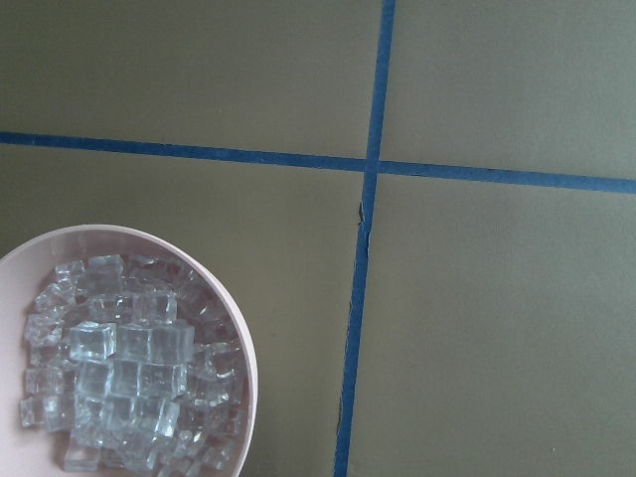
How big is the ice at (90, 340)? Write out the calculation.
Physical size ≈ 3.1 cm
Edge pixels: (71, 340), (115, 340)
Size in the image = 115 - 71 = 44 px
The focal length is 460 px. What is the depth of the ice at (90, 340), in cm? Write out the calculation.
Depth = focal length · physical size / size in the image = 460 · 3.1 / 44 = 32.4 cm
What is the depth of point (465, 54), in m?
0.358
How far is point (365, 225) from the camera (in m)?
0.360
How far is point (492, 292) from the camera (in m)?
0.347
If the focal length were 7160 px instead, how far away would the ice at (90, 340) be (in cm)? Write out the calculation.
Depth = focal length · physical size / size in the image = 7160 · 3.1 / 44 = 504.5 cm
